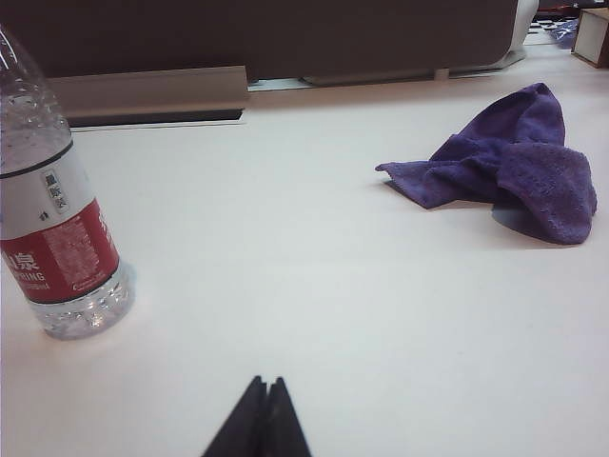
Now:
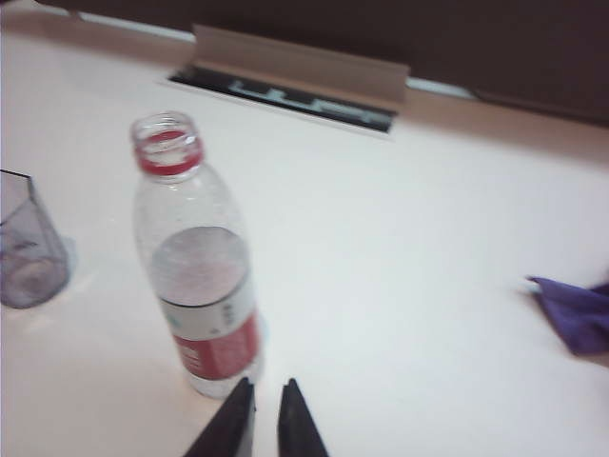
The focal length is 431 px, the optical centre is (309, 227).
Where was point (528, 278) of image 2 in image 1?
[376, 169]
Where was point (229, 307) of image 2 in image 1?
[54, 180]
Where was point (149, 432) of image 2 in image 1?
[5, 387]
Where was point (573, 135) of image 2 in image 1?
[394, 90]
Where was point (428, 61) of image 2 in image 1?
[258, 59]
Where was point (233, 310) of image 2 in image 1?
[61, 187]
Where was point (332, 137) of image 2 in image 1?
[185, 133]
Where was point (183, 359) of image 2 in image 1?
[23, 285]
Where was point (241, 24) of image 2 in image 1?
[76, 68]
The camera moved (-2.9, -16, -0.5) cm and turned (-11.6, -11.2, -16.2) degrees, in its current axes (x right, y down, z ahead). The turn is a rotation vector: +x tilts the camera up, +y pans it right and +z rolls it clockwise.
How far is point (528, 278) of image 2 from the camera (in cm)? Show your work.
In image 1: (376, 169)
Lens distortion: small
With the camera's turn undone = (376, 169) rotated by (11.6, 11.2, 16.2) degrees = (499, 108)
Shift in y = 108 - 278 = -170 px
Pixels from centre = 108 - 227 = -119 px
Depth = (focal length × move down - pixels from centre × move ahead) / shift = (431 × (-16) - (-119) × (-0.5)) / (-170) = (-6896 - 59.5) / (-170) = -6955.5 / (-170) = 40.9 cm
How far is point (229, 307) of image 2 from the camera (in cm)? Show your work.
In image 1: (54, 180)
Lens distortion: small
With the camera's turn undone = (54, 180) rotated by (11.6, 11.2, 16.2) degrees = (179, 40)
Shift in y = 40 - 307 = -267 px
Pixels from centre = 40 - 227 = -187 px
Depth = (focal length × move down - pixels from centre × move ahead) / shift = (431 × (-16) - (-187) × (-0.5)) / (-267) = (-6896 - 93.5) / (-267) = -6989.5 / (-267) = 26.2 cm
